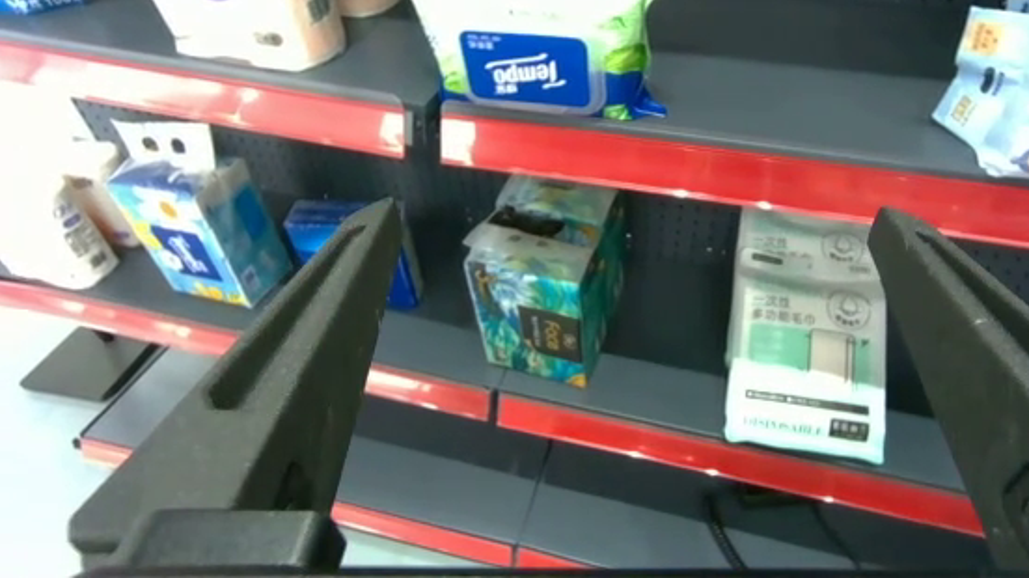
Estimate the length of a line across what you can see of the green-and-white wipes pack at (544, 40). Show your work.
True span ≈ 16.0 cm
Edge pixels: (426, 36), (646, 44)
Span in the image = √((646 − 426)² + (44 − 36)²) = 220 px
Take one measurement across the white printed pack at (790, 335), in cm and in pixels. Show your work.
True span ≈ 17.1 cm
Edge pixels: (730, 334), (884, 339)
Span in the image = √((884 − 730)² + (339 − 334)²) = 154 px
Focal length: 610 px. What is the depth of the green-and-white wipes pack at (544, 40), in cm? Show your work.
Depth = focal length × true span / span in the image = 610 × 16.0 / 220 = 44.4 cm
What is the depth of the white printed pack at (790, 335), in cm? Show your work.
Depth = focal length × true span / span in the image = 610 × 17.1 / 154 = 67.7 cm
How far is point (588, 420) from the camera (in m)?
0.708
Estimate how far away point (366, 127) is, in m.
0.491
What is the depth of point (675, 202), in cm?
82.8
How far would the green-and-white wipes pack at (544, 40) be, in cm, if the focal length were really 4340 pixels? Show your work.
Depth = focal length × true span / span in the image = 4340 × 16.0 / 220 = 315.6 cm
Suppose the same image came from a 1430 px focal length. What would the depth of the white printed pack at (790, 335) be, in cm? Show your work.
Depth = focal length × true span / span in the image = 1430 × 17.1 / 154 = 158.8 cm
